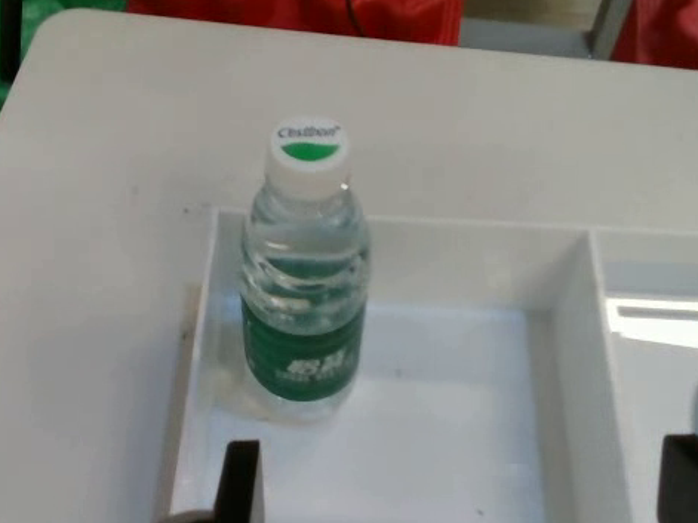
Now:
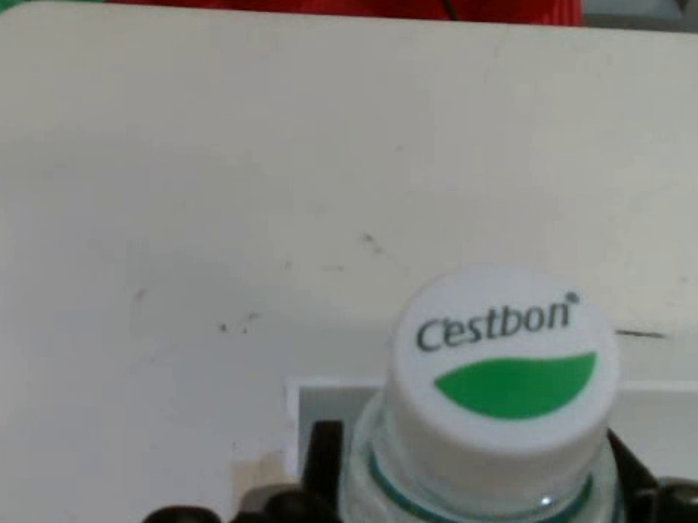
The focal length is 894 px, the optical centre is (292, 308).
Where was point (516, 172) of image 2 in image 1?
[379, 130]
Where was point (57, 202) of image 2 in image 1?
[85, 133]
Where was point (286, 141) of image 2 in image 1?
[235, 104]
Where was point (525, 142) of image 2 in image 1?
[387, 113]
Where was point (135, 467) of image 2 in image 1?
[127, 283]
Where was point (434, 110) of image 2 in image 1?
[332, 90]
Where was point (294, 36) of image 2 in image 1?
[246, 39]
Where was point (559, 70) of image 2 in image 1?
[415, 70]
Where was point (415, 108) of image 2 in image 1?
[320, 89]
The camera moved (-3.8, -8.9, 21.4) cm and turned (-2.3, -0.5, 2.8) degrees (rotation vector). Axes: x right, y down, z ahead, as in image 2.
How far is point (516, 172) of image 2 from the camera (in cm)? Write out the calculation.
In image 1: (379, 130)
Lens distortion: small
With the camera's turn undone = (379, 130) rotated by (2.3, 0.5, -2.8) degrees = (378, 88)
Parallax in x = 378 - 516 = -138 px
Pixels from centre = 378 - 292 = 86 px
Depth = (focal length * move right - pixels from centre * move ahead) / parallax = (894 * (-3.8) - 86 * 21.4) / (-138) = (-3397.2 - 1840.4) / (-138) = -5237.6 / (-138) = 38.0 cm
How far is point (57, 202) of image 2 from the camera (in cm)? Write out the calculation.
In image 1: (85, 133)
Lens distortion: small
With the camera's turn undone = (85, 133) rotated by (2.3, 0.5, -2.8) degrees = (82, 106)
Parallax in y = 106 - 202 = -96 px
Pixels from centre = 106 - 308 = -202 px
Depth = (focal length * move down - pixels from centre * move ahead) / parallax = (894 * (-8.9) - (-202) * 21.4) / (-96) = (-7956.6 - (-4322.8)) / (-96) = -3633.8 / (-96) = 37.9 cm
